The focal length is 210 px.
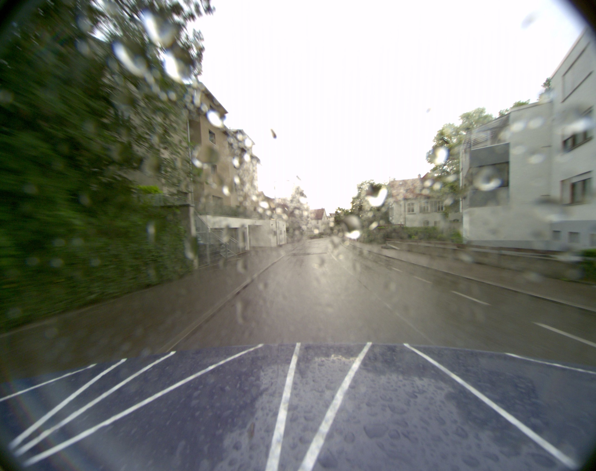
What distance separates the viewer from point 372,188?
55552mm

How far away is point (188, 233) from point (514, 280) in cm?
1198

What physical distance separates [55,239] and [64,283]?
3.07 ft

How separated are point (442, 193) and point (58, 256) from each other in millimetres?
34292

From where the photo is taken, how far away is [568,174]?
35.0 feet

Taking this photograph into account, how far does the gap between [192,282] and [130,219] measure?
3.18m

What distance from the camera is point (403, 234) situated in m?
27.3

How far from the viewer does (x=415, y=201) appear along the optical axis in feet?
126

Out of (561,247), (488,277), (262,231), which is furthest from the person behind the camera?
(262,231)

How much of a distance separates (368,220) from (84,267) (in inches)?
2253

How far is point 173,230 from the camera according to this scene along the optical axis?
24.4ft

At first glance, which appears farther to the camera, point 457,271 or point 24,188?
point 457,271

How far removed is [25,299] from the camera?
3429 mm

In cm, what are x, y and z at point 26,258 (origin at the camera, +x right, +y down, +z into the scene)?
(-462, 35, 354)

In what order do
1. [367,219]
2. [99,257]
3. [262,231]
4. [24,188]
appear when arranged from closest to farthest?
[24,188] < [99,257] < [262,231] < [367,219]

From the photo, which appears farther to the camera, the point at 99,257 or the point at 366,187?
the point at 366,187

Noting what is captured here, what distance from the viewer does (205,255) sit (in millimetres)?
10064

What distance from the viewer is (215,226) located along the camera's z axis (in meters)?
14.9

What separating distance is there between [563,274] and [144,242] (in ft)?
38.8

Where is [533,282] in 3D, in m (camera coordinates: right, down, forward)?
(7.06, 1.34, 6.31)

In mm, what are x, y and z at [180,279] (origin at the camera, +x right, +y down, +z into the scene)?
(-4308, 1521, 7588)

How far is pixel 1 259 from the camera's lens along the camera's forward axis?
302cm

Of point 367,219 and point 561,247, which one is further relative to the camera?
point 367,219
